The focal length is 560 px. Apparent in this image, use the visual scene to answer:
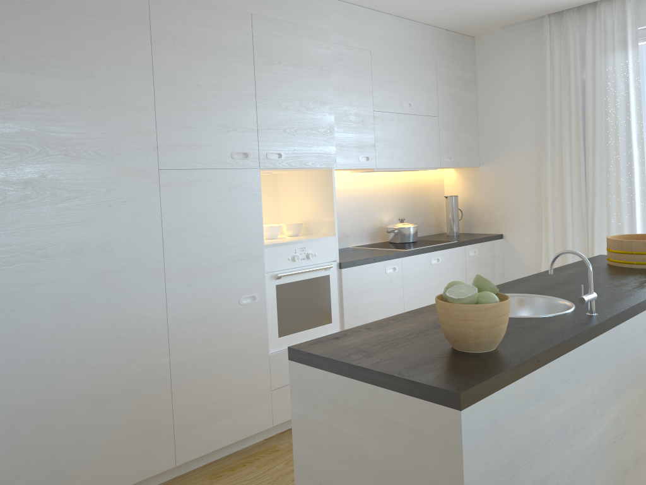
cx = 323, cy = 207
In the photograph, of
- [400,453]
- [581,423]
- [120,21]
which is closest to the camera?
[400,453]

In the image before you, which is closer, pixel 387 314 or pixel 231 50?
pixel 231 50

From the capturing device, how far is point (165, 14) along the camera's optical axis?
272 cm

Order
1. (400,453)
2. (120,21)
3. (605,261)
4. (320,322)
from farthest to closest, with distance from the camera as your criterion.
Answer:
(320,322)
(605,261)
(120,21)
(400,453)

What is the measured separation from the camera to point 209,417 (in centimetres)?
286

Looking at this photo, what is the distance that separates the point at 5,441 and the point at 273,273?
1.48 m

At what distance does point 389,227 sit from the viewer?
4.54m

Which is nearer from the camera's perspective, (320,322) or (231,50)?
(231,50)

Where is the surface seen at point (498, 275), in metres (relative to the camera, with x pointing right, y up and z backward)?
(1.51, -0.59, -4.82)

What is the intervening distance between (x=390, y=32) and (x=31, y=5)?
259cm

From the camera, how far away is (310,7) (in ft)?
11.0

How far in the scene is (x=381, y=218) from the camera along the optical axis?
4688 mm

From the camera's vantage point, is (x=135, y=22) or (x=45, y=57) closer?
(x=45, y=57)

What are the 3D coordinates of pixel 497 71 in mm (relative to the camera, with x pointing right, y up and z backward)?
(1512, 1173, -4838)

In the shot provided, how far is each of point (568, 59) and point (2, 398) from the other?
426 centimetres

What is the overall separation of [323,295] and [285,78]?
1324mm

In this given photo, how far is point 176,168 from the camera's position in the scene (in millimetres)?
2748

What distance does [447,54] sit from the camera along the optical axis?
15.4 feet

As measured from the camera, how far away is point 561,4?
415 cm

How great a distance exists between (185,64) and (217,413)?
179 centimetres

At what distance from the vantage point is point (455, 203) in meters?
5.00

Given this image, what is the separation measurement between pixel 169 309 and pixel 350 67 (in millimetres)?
2100

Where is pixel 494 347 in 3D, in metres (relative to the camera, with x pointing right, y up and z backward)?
(0.47, -0.38, -1.53)
